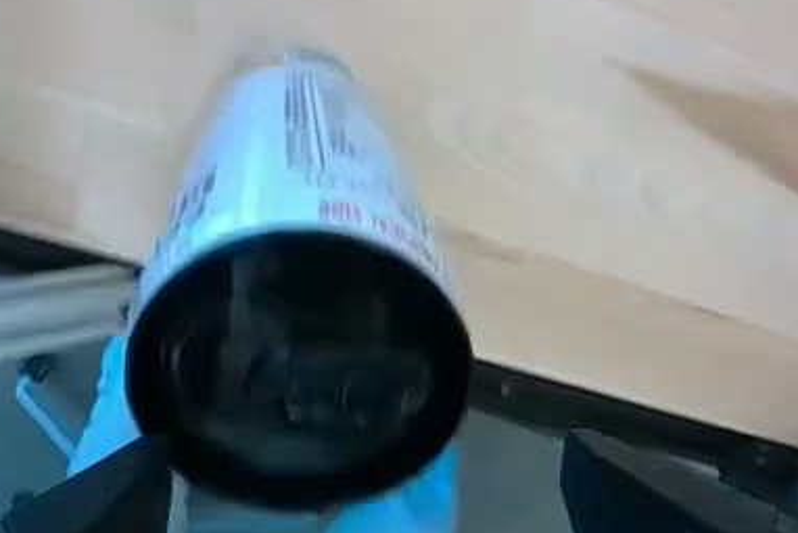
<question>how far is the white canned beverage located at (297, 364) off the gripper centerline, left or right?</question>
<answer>left by 11 mm</answer>
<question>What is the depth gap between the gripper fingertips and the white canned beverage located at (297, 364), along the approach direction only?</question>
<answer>approx. 9 mm</answer>
